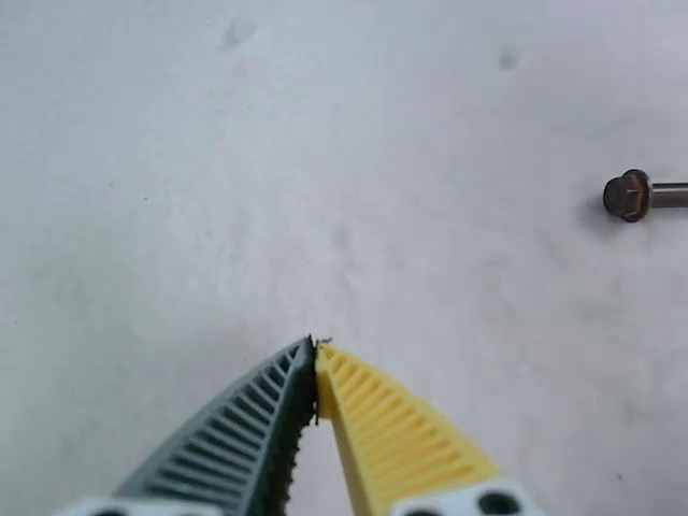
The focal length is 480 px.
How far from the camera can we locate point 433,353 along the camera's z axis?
180 millimetres

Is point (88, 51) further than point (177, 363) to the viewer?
Yes

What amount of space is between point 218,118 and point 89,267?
3.53 inches

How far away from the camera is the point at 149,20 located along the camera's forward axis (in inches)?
10.52

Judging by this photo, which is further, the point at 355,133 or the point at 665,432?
the point at 355,133

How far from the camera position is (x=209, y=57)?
0.25 meters

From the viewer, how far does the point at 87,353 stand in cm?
19.1

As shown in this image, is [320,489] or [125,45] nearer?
[320,489]

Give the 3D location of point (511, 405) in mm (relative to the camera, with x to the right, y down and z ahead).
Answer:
(58, 50, 170)

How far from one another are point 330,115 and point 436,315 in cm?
10.7

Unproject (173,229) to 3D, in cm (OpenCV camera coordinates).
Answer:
(-7.4, -1.4, 20.8)

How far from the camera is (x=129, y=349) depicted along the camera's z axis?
0.612 feet

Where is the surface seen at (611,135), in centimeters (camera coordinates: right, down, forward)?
(11.6, -5.5, 21.3)

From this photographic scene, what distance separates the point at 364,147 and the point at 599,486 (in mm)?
156

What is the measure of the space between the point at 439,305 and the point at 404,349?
2.2cm

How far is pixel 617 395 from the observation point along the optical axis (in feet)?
0.55

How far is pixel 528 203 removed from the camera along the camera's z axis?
20.3 cm

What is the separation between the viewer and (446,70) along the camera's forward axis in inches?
9.35

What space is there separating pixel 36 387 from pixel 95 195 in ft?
0.28

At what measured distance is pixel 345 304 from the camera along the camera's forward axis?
0.626 feet

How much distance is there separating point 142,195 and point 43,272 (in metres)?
0.05
